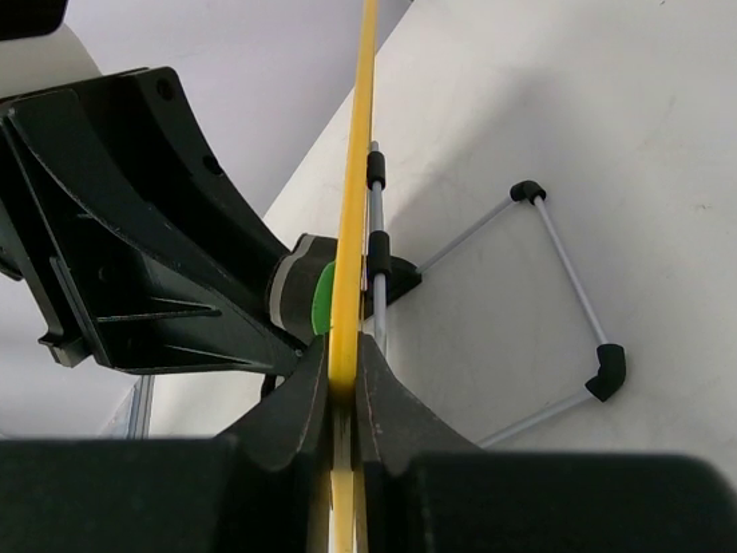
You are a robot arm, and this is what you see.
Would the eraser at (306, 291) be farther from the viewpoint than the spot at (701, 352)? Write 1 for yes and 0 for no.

0

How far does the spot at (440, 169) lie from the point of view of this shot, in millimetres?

440 millimetres from the camera.

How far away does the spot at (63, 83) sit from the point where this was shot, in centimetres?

18.2 centimetres, roughly.

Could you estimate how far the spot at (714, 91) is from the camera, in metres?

About 0.263 metres from the camera.

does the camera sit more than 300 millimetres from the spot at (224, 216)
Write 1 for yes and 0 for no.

0

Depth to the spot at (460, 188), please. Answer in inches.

It's 15.8 inches away.

